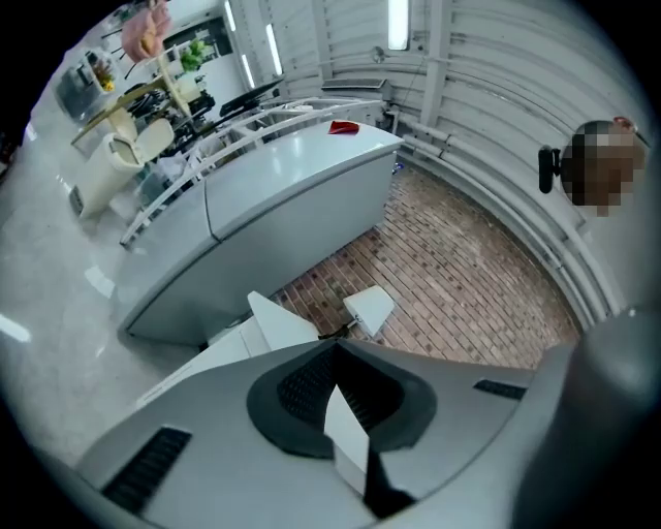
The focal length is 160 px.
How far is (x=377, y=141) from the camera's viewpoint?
1.839ft

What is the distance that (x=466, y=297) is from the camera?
0.771 metres

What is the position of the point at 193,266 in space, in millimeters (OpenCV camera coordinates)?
(-465, 14, 425)

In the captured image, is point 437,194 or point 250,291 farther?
point 437,194

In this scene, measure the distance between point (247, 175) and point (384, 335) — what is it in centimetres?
97.2

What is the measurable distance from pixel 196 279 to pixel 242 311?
0.380 metres

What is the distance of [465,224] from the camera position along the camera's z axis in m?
1.020

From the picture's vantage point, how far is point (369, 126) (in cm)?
64.8

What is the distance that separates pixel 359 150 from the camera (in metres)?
0.527

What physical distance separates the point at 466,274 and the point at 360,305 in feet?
2.575

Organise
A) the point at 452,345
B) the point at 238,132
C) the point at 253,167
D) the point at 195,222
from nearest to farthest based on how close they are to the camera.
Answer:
the point at 195,222 → the point at 253,167 → the point at 452,345 → the point at 238,132

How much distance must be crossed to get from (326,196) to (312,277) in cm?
51.7

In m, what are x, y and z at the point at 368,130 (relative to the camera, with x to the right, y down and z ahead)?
(0.174, -0.640, 0.624)

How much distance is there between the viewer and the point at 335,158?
509 mm

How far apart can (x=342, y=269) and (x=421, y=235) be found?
24.38 inches

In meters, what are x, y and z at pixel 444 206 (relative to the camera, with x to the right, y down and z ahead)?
(0.954, -0.475, 1.130)

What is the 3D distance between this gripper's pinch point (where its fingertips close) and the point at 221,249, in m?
0.528

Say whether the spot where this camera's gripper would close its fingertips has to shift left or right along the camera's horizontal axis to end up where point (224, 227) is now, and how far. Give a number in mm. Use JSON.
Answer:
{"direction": "left", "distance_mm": 333}

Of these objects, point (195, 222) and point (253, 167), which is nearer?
point (195, 222)

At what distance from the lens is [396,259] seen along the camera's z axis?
94.9cm

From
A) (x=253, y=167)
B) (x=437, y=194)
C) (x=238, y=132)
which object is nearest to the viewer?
(x=253, y=167)

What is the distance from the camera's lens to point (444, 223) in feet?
3.422

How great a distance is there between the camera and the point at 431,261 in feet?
2.985

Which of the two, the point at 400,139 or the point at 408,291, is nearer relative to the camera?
the point at 400,139

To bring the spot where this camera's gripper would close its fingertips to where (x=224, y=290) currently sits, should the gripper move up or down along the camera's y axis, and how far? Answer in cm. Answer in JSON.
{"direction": "down", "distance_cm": 7.2}

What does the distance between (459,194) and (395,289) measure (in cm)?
121.8

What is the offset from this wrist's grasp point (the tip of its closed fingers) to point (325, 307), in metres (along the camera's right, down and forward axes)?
(-0.045, 0.202, 0.746)
